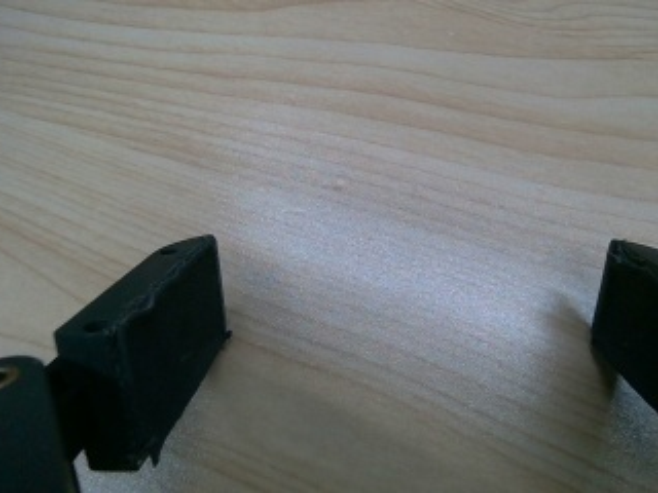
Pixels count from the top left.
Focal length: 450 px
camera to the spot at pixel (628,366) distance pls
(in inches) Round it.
3 in.

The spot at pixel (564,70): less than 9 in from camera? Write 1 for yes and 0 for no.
1

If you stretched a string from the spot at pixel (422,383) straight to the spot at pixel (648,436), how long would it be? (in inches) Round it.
Roughly 2 in.

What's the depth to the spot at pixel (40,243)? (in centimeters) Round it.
12 cm from the camera.

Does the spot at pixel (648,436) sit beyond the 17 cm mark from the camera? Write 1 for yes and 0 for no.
0

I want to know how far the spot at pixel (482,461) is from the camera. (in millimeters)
Approximately 86 mm.

